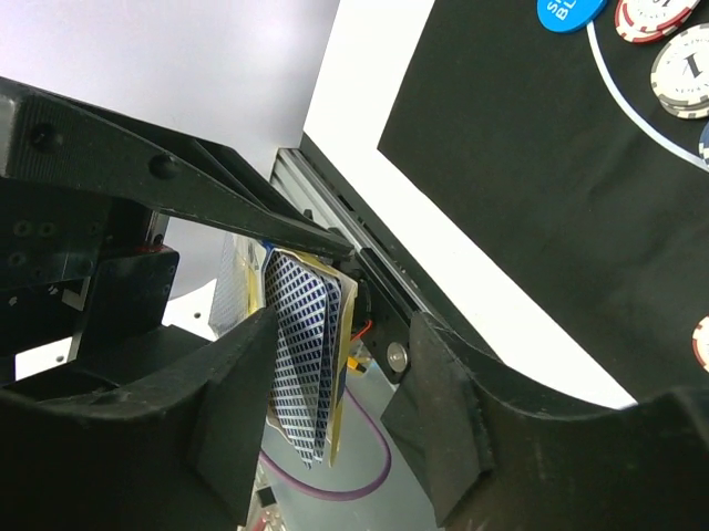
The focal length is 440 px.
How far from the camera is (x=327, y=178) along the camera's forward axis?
1.851 ft

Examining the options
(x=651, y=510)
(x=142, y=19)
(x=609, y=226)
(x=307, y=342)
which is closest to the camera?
(x=651, y=510)

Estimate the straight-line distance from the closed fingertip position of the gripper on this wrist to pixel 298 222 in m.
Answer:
0.05

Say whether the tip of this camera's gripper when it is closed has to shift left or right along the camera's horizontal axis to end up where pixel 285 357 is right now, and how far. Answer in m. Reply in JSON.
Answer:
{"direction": "left", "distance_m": 0.020}

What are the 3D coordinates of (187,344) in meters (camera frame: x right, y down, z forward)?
(-0.076, 0.037, 0.200)

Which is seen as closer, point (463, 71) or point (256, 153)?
point (463, 71)

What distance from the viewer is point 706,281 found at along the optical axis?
0.769 feet

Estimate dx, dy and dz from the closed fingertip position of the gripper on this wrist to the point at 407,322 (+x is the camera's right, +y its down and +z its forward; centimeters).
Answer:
(5.7, 3.9, 28.4)

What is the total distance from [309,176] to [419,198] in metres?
0.22

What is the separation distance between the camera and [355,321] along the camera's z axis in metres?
0.47

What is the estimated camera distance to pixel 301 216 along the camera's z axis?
0.598 ft

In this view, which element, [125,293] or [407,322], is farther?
[407,322]

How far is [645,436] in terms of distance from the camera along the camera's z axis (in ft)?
0.12

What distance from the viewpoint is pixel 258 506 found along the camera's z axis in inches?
28.67

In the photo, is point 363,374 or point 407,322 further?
point 363,374

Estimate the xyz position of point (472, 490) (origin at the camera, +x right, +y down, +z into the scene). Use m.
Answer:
(0.020, 0.038, 0.072)

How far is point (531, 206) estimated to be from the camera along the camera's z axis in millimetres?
321

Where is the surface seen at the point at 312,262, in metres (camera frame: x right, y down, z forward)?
(-0.012, 0.000, 0.139)

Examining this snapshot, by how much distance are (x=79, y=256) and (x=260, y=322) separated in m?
0.08

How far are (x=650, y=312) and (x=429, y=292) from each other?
19.1 centimetres

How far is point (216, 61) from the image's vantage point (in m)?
0.54

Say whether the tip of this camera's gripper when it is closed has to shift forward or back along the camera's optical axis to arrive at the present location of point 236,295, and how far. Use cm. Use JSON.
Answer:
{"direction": "forward", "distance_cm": 4.2}

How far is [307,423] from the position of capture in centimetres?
13.7

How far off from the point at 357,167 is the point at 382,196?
6.0 centimetres

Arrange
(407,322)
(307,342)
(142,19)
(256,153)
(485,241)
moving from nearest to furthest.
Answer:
(307,342) < (485,241) < (407,322) < (142,19) < (256,153)

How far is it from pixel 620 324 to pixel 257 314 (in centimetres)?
24.2

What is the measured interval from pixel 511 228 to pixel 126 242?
26.8 centimetres
